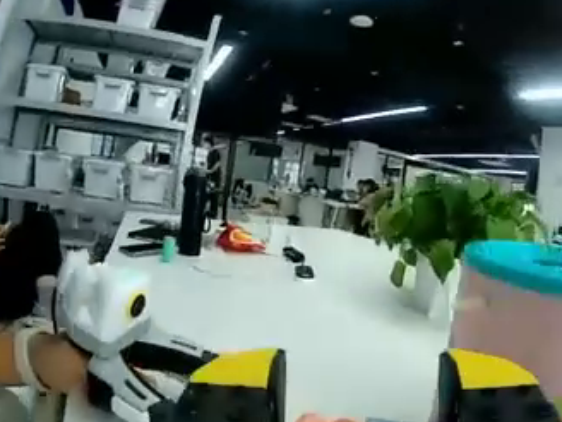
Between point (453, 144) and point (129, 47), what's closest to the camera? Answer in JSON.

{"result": "point (129, 47)"}

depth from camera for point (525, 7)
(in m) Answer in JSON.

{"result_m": 2.06}

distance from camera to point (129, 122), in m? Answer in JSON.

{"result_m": 2.13}

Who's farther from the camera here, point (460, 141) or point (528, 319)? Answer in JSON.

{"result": "point (460, 141)"}

